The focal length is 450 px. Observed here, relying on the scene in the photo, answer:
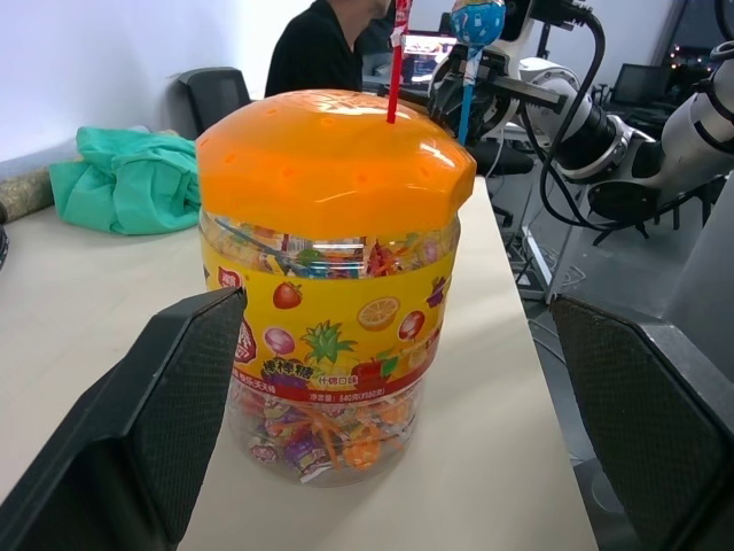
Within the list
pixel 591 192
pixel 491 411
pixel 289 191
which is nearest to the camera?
pixel 289 191

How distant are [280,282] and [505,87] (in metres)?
0.232

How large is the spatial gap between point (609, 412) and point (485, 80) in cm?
28.2

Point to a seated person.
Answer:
(327,47)

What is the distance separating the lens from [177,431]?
66 millimetres

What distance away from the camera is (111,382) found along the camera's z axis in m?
0.062

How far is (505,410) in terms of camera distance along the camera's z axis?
1.022 ft

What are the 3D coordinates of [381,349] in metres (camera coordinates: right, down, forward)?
(0.006, 0.030, 0.190)

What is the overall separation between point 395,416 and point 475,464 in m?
0.079

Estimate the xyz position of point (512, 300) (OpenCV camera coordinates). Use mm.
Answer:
(140, 22, 433)

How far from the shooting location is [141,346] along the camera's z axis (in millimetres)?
68

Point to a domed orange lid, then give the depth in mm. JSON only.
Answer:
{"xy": [332, 161], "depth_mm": 155}

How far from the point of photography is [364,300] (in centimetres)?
17.1

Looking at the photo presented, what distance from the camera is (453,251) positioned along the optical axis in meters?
0.198

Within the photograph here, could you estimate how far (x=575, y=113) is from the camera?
1.192ft

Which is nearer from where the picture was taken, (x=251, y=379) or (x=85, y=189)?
(x=251, y=379)

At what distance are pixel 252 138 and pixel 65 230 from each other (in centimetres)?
48.5

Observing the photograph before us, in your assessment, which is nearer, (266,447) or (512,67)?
(266,447)

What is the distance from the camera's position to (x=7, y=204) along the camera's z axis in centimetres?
51.1
